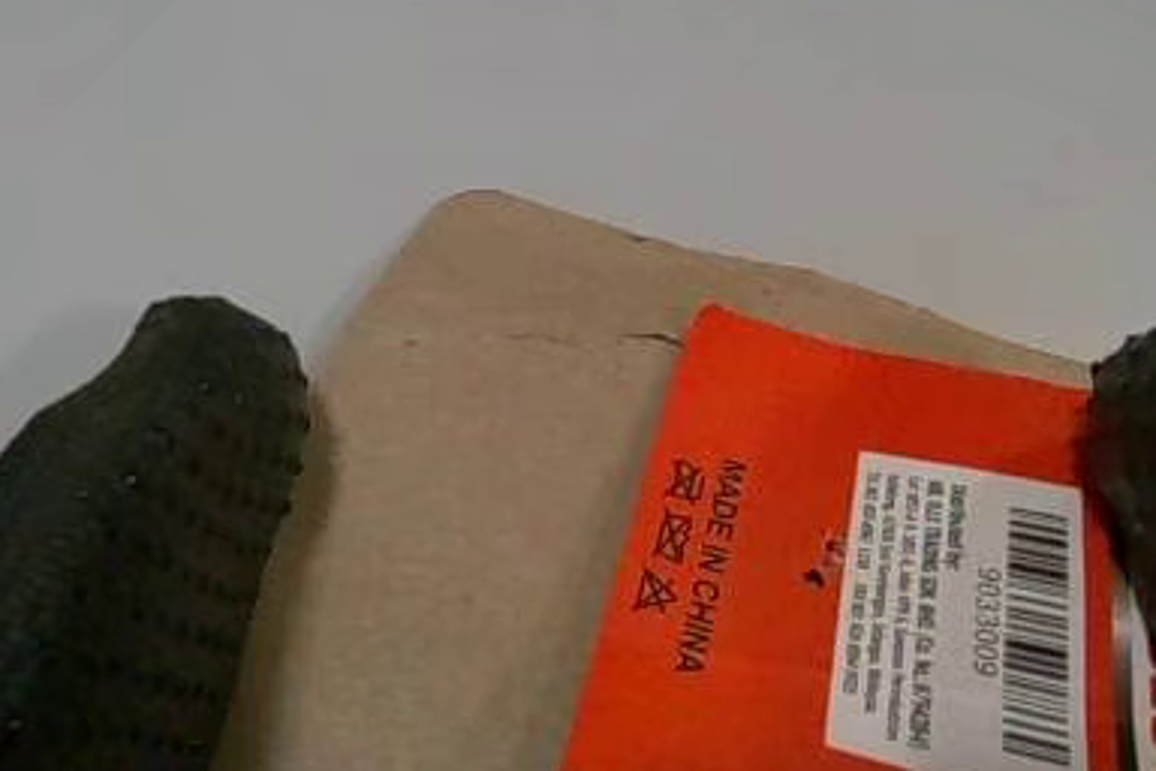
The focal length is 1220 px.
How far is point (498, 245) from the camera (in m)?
0.133
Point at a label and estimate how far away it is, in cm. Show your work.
Position in the image: (961, 597)
Edge pixels: (837, 616), (1082, 646)
Size in the image = √((1082 − 837)² + (646 − 616)²) = 247 px
Physical size ≈ 2.0 cm
Depth = focal length × physical size / size in the image = 1220 × 2.0 / 247 = 9.9 cm
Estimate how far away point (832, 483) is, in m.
0.111
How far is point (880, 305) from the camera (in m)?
0.131
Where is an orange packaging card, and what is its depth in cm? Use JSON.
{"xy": [874, 712], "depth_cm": 9.3}
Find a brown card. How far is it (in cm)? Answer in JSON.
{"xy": [492, 380], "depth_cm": 12.1}
